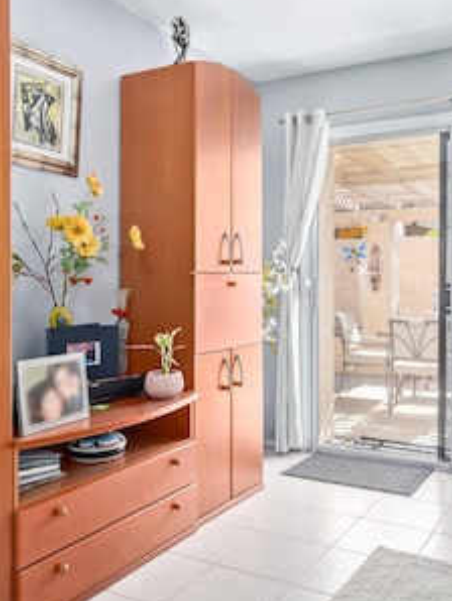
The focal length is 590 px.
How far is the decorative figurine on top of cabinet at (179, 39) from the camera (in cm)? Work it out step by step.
Edge pixels: (180, 16), (180, 63)
Real span ≈ 24.5 cm
Apparent span = 63 - 16 = 47 px
Distance from the camera = focal length · real span / apparent span = 590 · 24.5 / 47 = 307.6 cm
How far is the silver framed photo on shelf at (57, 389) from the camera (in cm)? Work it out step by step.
Edge pixels: (51, 355), (51, 429)
Real span ≈ 27.3 cm
Apparent span = 429 - 355 = 74 px
Distance from the camera = focal length · real span / apparent span = 590 · 27.3 / 74 = 217.7 cm
